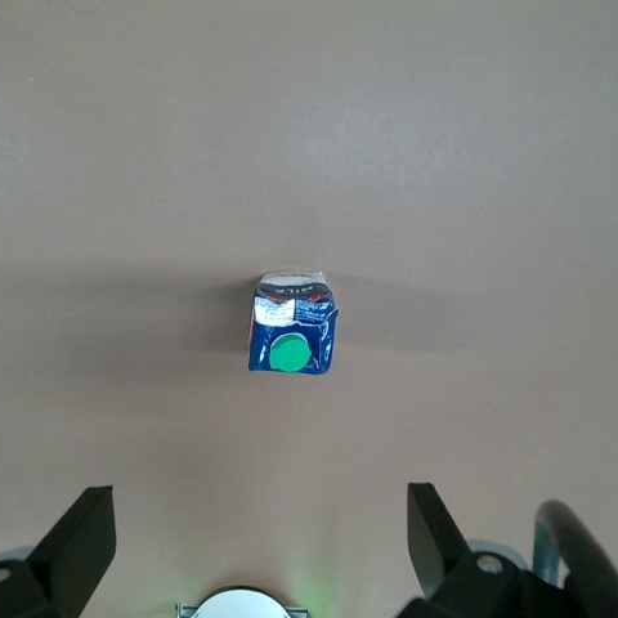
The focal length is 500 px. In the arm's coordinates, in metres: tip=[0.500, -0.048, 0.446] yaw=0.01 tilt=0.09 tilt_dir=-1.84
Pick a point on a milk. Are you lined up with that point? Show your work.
Milk: at (291, 337)
Spot straight below the gripper: (285, 322)
Error right in the picture ≈ 0.006 m
Error up in the picture ≈ -0.013 m
Picture right, in the arm's axes = (cos(yaw), sin(yaw)) = (cos(0.01), sin(0.01)) = (1.000, 0.010)
Picture up, in the arm's axes = (-sin(yaw), cos(yaw)) = (-0.010, 1.000)
Move = error right × picture right + error up × picture up = 0.006 × (1.000, 0.010) + (-0.013) × (-0.010, 1.000) = (0.006, -0.013) m
New position = tip + move = (0.500, -0.048) + (0.006, -0.013) = (0.506, -0.061) m
Distance to move = √(0.006² + (-0.013)²) = 0.014 m
Lined up (within 0.02 m)? 0.014 < 0.02, so yes
